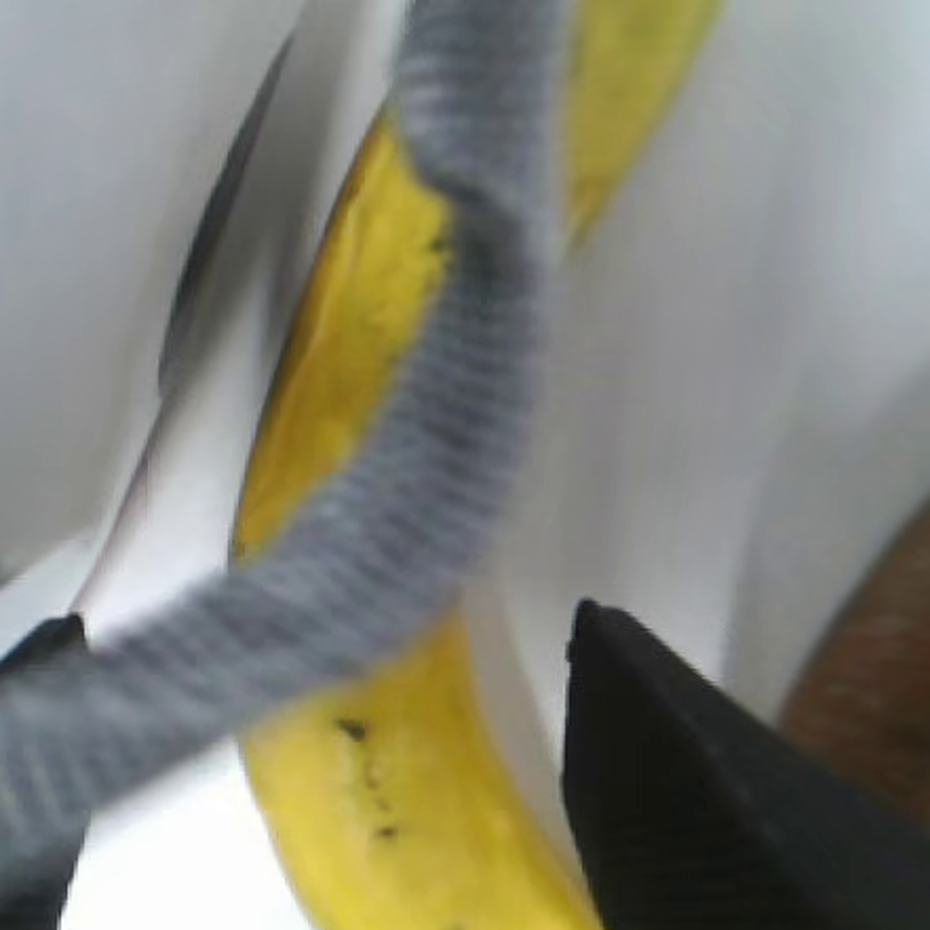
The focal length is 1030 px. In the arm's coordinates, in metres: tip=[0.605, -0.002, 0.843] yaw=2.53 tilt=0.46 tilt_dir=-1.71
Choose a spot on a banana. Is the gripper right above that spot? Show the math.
Banana: pixel (393, 844)
Going straight down, the gripper lands at: (393, 607)
Error right in the picture ≈ 0.003 m
Error up in the picture ≈ -0.029 m
Picture right, in the arm's axes = (cos(yaw), sin(yaw)) = (cos(2.53), sin(2.53)) = (-0.819, 0.574)
Picture up, in the arm's axes = (-sin(yaw), cos(yaw)) = (-0.574, -0.819)
Move = error right × picture right + error up × picture up = 0.003 × (-0.819, 0.574) + (-0.029) × (-0.574, -0.819) = (0.014, 0.025) m
New position = tip + move = (0.605, -0.002) + (0.014, 0.025) = (0.619, 0.023) m
Distance to move = √(0.014² + 0.025²) = 0.029 m
Lined up (within 0.02 m)? 0.029 ≥ 0.02, so no
